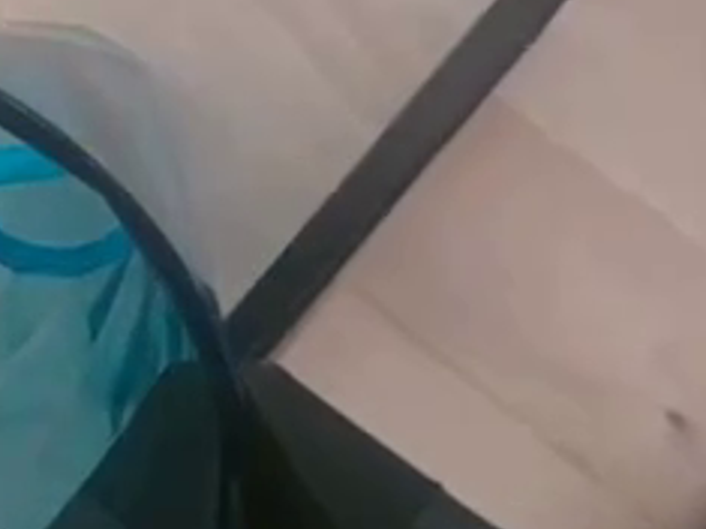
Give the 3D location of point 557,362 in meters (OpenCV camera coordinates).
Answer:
(0.076, 0.038, 0.407)

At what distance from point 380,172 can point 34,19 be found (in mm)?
109

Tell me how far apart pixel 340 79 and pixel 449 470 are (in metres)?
0.204

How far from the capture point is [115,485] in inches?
2.91

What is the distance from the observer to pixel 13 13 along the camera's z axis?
266mm

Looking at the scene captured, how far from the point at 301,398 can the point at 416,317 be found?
313mm

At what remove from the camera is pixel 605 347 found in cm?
40.5

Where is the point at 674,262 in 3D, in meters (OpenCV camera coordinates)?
(0.117, -0.001, 0.402)

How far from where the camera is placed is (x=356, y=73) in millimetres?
260

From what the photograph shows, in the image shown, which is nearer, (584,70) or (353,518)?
(353,518)

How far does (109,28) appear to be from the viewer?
26.4 centimetres

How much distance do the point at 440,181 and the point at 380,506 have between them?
336mm

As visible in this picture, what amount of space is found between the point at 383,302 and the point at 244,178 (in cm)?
15.6

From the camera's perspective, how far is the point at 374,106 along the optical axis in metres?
0.260

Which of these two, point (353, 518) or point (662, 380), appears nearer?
point (353, 518)

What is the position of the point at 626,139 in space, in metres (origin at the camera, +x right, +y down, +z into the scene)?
(0.100, -0.048, 0.401)

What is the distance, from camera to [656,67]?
0.399 metres

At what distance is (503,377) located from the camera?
1.340 feet

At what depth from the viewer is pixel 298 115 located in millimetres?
261

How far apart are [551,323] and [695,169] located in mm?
77
